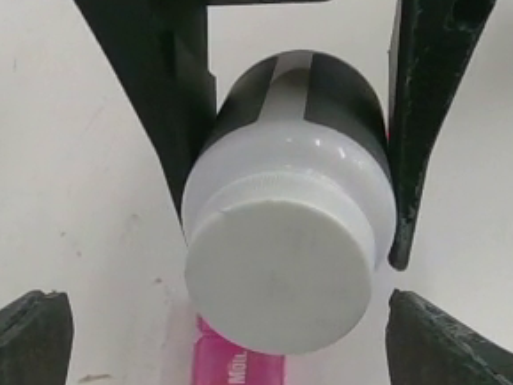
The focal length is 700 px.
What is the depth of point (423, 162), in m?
0.17
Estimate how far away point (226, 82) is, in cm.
41.6
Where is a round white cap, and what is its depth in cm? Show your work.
Location: (281, 243)
Opposite edges: (187, 262), (373, 262)
Apparent span = 373 - 187 = 186 px
Actual span ≈ 3.8 cm
Depth = focal length × actual span / apparent span = 700 × 3.8 / 186 = 14.3 cm
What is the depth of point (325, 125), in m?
0.15
